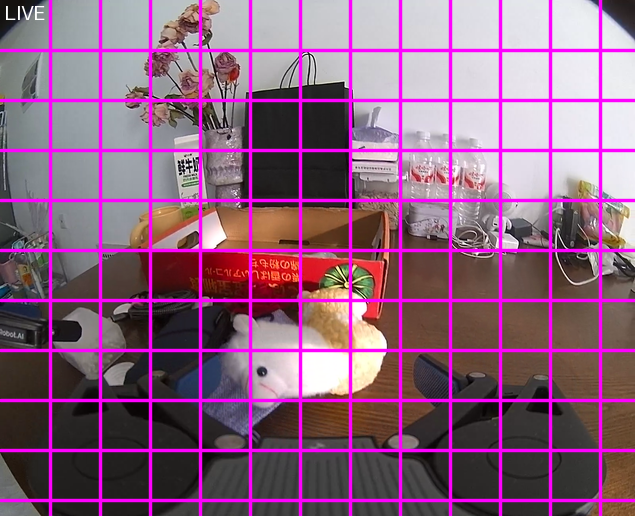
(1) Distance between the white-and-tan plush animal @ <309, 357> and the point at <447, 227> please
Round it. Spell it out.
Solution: fifty centimetres
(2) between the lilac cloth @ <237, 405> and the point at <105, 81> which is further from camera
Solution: the point at <105, 81>
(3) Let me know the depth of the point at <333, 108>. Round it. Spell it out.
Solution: fifty-four centimetres
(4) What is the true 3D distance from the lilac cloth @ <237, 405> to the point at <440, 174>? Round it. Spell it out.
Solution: sixty-three centimetres
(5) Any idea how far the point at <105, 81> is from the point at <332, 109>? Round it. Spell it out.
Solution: one hundred three centimetres
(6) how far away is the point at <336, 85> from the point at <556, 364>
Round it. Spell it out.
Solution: sixty-two centimetres
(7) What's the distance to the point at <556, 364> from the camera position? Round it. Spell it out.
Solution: twenty-four centimetres
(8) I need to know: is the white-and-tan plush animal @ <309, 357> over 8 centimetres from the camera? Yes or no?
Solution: yes
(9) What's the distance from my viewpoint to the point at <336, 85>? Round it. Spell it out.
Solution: fifty-one centimetres
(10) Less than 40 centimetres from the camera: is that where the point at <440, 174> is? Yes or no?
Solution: no
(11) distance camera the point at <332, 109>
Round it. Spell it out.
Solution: fifty-five centimetres
